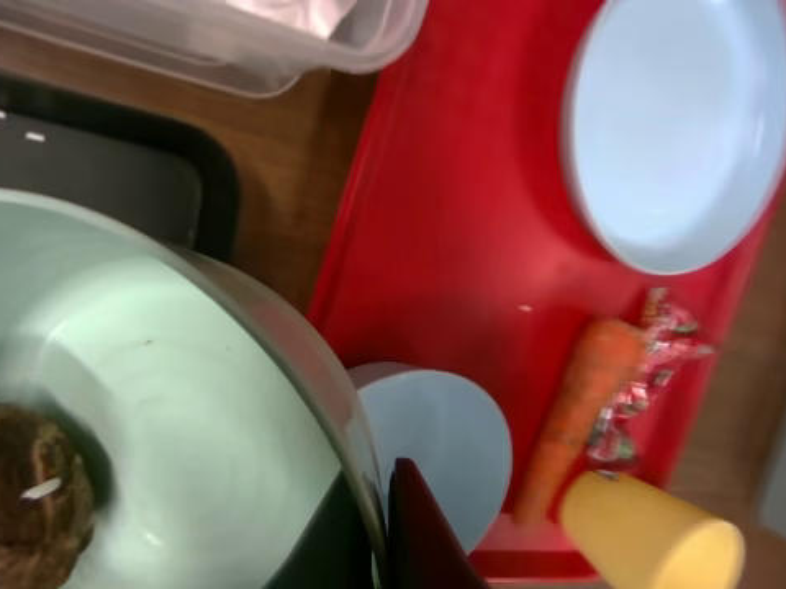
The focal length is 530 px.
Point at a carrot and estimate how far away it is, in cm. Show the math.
Position in the image: (609, 346)
Opposite edges: (523, 523), (623, 323)
Size in pixels = sqrt((623 - 523)^2 + (523 - 323)^2) = 224 px
Actual size ≈ 14.0 cm
Distance from the camera = focal length * actual size / size in pixels = 530 * 14.0 / 224 = 33.1 cm
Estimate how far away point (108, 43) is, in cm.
20.0
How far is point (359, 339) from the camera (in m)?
0.274
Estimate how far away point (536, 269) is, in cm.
30.9
